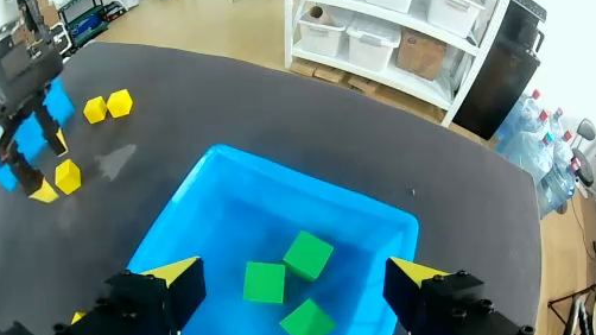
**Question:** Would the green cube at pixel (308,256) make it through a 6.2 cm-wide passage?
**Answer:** yes

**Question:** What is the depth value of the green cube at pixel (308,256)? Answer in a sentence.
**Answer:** Seen from the camera, the green cube at pixel (308,256) lies at a depth of 18.3 cm.

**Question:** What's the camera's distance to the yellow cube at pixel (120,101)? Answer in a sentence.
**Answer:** From the look of it, the yellow cube at pixel (120,101) is 29.7 cm from the camera.

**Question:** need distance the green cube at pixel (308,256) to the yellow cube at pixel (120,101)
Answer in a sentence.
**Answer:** The yellow cube at pixel (120,101) lies at a distance from the green cube at pixel (308,256) of about 35.1 cm.

